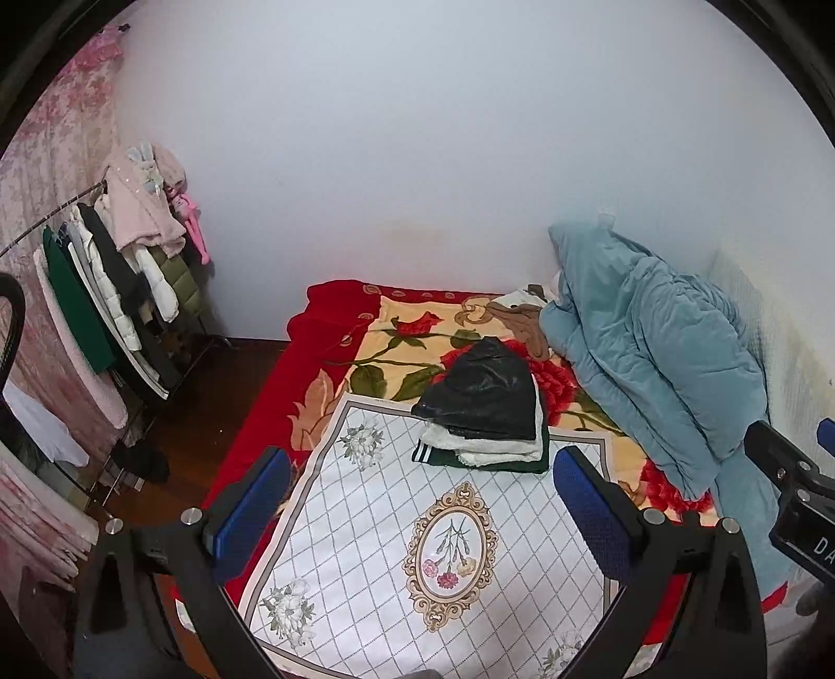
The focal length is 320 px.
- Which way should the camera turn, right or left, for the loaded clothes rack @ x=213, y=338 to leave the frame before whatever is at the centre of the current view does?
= right
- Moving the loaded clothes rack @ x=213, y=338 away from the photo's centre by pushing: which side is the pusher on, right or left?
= right
